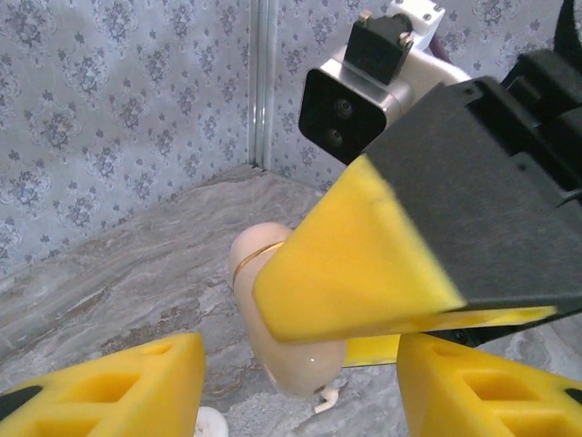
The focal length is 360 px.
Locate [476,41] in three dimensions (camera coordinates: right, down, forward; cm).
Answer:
(28.6, -28.0, 55.6)

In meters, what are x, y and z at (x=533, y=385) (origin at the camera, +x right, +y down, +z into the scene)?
(0.042, 0.029, 0.062)

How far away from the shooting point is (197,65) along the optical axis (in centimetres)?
64.7

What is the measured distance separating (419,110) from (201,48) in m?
0.658

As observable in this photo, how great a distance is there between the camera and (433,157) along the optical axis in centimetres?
7.6

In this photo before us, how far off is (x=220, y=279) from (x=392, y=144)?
45.1 cm

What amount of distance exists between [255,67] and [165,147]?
0.271 m

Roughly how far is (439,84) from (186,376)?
9.4cm

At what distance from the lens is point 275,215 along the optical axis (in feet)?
2.139

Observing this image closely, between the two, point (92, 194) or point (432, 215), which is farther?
point (92, 194)

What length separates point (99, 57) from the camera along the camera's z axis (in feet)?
1.636

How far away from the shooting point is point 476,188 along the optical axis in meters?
0.073

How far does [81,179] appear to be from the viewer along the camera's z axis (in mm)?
534

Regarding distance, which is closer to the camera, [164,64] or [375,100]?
[375,100]

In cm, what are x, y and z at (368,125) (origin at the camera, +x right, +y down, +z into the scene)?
(3.0, -3.9, 14.8)

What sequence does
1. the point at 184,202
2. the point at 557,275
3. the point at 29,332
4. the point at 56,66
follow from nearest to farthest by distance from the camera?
the point at 557,275 < the point at 29,332 < the point at 56,66 < the point at 184,202

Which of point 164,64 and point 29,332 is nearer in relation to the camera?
point 29,332

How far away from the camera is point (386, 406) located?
0.363 metres

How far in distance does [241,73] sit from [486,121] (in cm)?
73.1

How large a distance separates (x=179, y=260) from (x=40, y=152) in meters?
0.234

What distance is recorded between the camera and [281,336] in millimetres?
79

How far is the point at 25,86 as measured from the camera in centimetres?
43.6

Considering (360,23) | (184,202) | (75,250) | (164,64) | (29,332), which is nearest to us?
(360,23)
